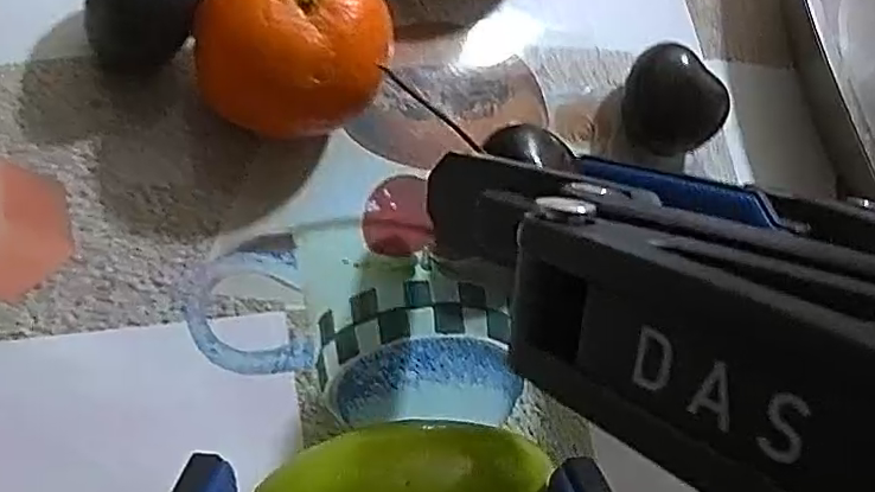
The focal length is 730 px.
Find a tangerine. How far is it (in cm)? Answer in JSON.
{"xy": [289, 34], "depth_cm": 12.7}
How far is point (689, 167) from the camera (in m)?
0.190
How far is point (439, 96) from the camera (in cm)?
17.1
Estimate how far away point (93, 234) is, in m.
0.141
